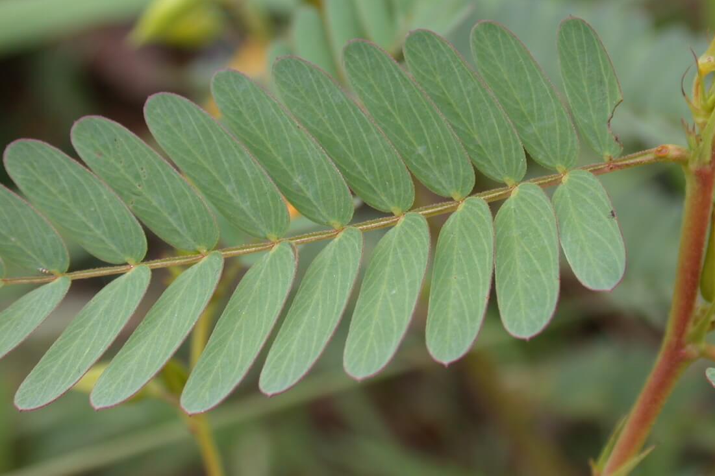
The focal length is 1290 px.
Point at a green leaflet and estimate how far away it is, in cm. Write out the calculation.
Pixel: (240, 329)
Endpoints: (192, 412), (290, 244)
Size in pixels = √((290 − 192)² + (412 − 244)²) = 194 px
Actual size ≈ 1.6 cm
Depth = focal length × actual size / size in pixels = 1290 × 1.6 / 194 = 10.6 cm
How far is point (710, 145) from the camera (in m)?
0.103
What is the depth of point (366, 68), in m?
0.112
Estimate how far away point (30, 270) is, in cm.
11.4
